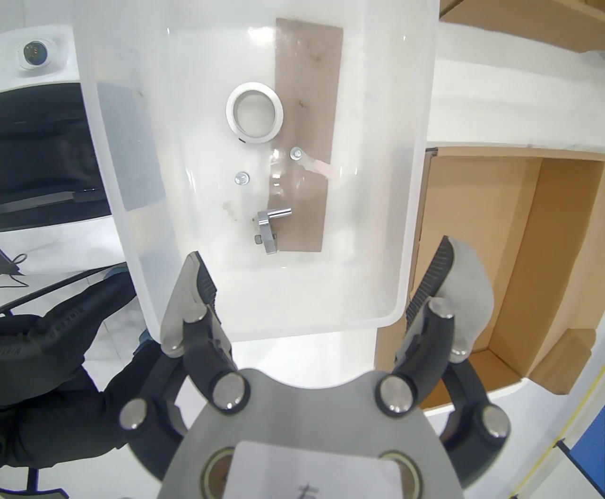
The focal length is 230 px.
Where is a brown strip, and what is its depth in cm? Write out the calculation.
Pixel: (307, 94)
Edge pixels: (289, 251), (310, 23)
Size in the image = √((310 - 289)² + (251 - 23)²) = 229 px
Physical size ≈ 21.6 cm
Distance = focal length · physical size / size in the image = 230 · 21.6 / 229 = 21.7 cm
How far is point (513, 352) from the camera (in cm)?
32.8
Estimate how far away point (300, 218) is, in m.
0.249
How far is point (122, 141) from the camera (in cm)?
13.2
